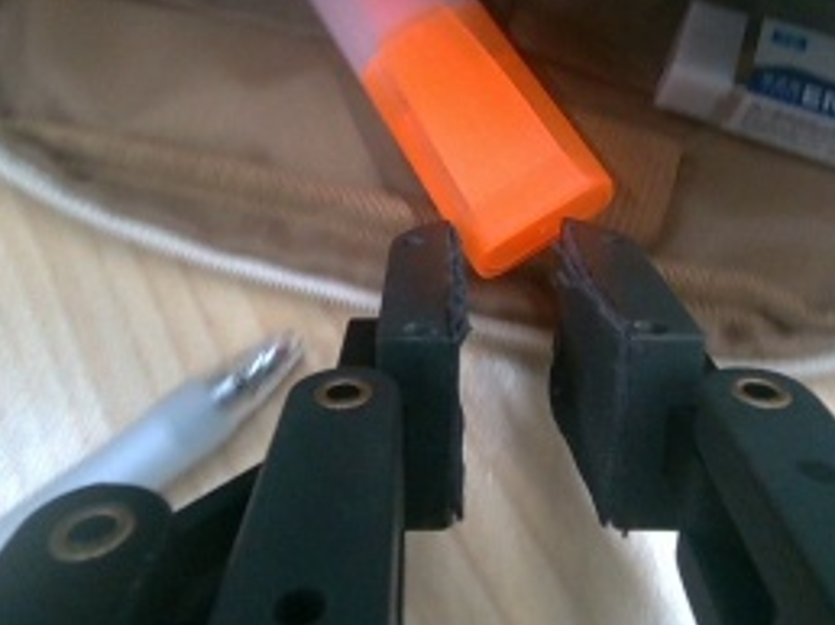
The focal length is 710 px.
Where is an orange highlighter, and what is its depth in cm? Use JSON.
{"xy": [457, 127], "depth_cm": 9.3}
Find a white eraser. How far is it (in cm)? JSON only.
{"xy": [823, 95], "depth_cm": 11.2}
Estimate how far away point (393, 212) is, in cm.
12.3
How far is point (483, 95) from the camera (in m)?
0.09
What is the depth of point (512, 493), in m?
0.11
